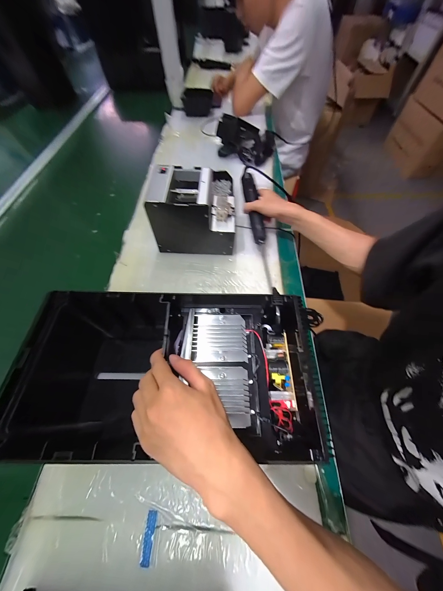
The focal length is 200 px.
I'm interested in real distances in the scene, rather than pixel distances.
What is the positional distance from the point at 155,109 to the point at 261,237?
1029mm

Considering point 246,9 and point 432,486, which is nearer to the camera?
point 432,486

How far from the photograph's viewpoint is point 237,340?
0.954 feet

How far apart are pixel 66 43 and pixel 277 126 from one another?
1909 mm

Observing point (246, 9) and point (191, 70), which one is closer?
point (246, 9)

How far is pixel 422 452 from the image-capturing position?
0.23 m

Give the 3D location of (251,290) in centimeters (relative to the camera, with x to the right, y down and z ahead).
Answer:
(6.7, -1.2, 45.4)

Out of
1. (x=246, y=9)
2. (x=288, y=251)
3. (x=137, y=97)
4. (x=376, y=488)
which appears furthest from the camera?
(x=137, y=97)

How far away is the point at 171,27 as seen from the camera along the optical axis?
0.74 meters

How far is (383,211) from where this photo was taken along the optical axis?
1680 millimetres

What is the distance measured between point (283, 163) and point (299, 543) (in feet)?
4.38

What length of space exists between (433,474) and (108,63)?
1.81m

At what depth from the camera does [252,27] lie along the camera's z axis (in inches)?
31.57

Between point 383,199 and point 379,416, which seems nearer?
point 379,416

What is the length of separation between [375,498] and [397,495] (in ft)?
0.11

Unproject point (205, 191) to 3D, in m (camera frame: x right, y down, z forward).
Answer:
(-0.034, -0.215, 0.422)

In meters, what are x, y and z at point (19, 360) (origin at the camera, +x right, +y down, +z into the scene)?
(-0.232, 0.075, 0.234)

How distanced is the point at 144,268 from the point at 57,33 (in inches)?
92.81

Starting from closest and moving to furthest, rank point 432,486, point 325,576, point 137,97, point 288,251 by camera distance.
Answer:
point 325,576, point 432,486, point 288,251, point 137,97

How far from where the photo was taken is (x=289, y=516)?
0.539 ft

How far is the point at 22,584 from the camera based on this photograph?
0.24 metres

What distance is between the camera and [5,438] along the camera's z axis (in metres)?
0.20

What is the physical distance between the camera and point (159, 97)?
102.3cm
